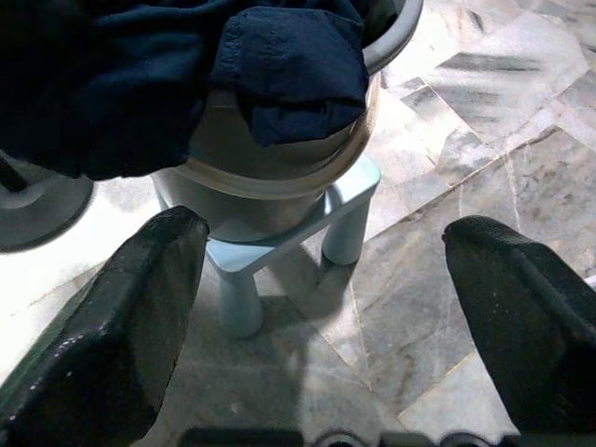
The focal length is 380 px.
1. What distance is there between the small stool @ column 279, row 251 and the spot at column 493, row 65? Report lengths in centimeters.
101.6 centimeters
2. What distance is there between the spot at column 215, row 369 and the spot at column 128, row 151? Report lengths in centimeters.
56.1 centimeters
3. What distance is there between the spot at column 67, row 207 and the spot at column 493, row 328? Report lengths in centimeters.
87.4 centimeters
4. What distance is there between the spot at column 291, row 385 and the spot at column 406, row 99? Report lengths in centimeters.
78.7 centimeters
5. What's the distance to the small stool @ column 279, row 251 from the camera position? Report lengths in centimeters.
52.2 centimeters
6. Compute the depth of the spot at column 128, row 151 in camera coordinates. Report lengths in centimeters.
20.7 centimeters
